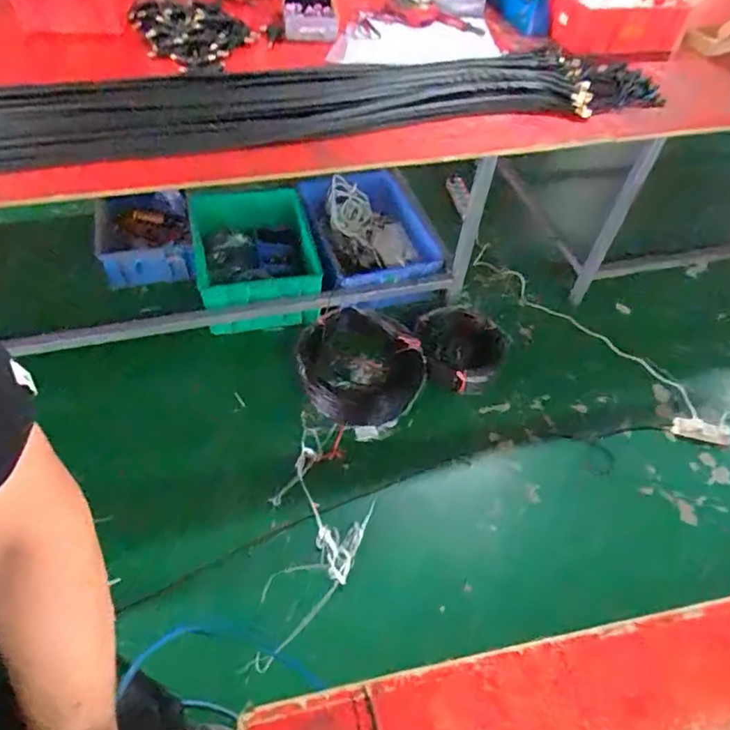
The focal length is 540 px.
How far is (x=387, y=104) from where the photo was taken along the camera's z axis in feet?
4.726

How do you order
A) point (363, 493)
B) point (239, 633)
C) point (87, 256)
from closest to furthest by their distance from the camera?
point (239, 633)
point (363, 493)
point (87, 256)

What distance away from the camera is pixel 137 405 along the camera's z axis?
171.8 cm

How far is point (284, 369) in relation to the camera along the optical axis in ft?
5.870

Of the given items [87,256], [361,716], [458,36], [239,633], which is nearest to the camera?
[361,716]

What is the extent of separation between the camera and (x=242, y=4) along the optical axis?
202.7 cm

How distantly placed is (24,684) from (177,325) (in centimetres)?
155.7

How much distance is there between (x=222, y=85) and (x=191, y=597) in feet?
4.555

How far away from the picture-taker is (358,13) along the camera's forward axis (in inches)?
75.11

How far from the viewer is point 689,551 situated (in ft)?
5.027

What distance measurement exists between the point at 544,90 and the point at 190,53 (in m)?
1.042

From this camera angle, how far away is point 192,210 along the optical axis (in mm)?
2140

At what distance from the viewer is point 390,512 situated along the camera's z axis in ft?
5.293

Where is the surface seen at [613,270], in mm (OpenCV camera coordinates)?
(979, -370, 2146)

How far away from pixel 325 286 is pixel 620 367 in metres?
1.056

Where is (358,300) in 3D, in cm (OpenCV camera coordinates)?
(-2.4, -22.3, 189.9)

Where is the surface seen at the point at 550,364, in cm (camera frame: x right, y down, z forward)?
(62.8, -0.2, 184.7)

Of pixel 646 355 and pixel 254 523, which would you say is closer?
pixel 254 523

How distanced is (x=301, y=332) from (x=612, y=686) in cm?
149.0

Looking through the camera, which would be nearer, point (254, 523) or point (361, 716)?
point (361, 716)

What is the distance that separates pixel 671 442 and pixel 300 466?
114.6cm

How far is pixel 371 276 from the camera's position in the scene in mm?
1913

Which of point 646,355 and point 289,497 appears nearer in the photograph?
point 289,497
